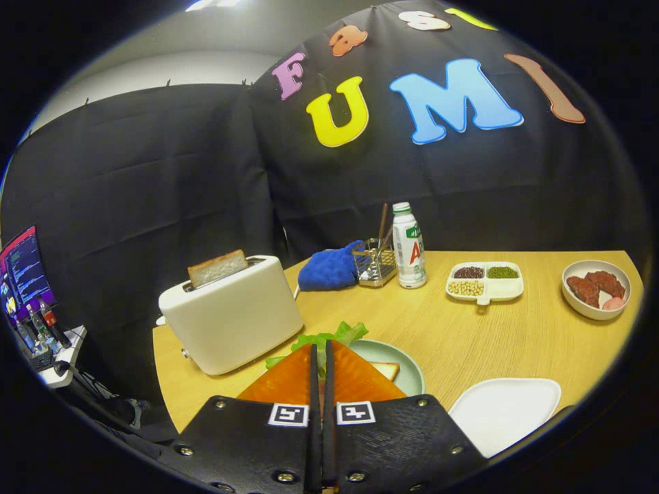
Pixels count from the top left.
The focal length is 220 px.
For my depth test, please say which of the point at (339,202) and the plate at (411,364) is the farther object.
The point at (339,202).
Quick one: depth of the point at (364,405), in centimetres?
Approx. 6.3cm.
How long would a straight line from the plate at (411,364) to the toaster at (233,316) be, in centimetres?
Approx. 25.8cm.
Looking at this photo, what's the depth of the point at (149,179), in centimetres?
Approx. 73.6cm.
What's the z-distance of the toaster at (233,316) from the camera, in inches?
Approx. 11.7in.
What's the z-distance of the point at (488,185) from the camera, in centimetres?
Approx. 46.7cm.
